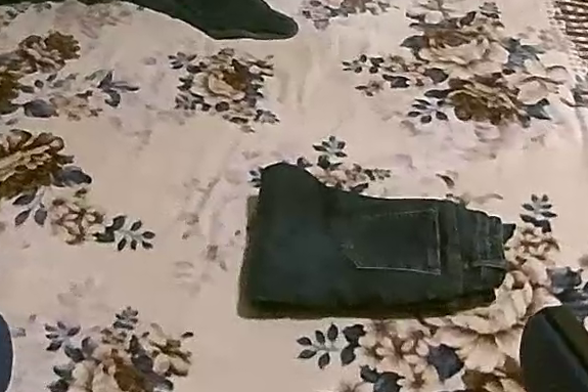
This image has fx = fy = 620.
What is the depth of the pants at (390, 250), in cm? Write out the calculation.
Actual span ≈ 33.2 cm
Endpoints: (246, 239), (506, 260)
Span in pixels = √((506 − 246)² + (260 − 239)²) = 261 px
Depth = focal length × actual span ÷ span in pixels = 620 × 33.2 ÷ 261 = 78.9 cm
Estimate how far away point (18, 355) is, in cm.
69.4
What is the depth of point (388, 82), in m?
1.084
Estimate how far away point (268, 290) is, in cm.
73.4
